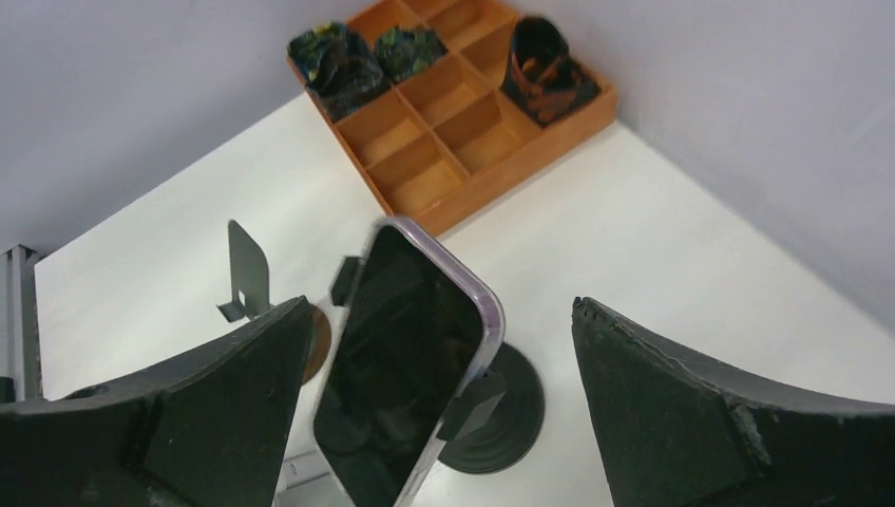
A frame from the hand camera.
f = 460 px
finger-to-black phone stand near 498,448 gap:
256 millimeters
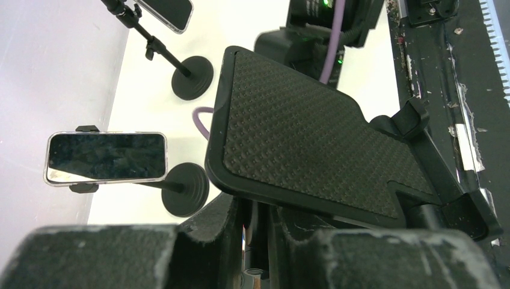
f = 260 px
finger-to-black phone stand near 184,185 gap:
411 millimeters
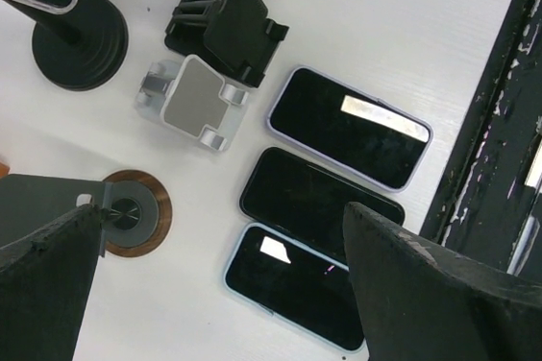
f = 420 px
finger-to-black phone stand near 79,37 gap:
374 millimeters
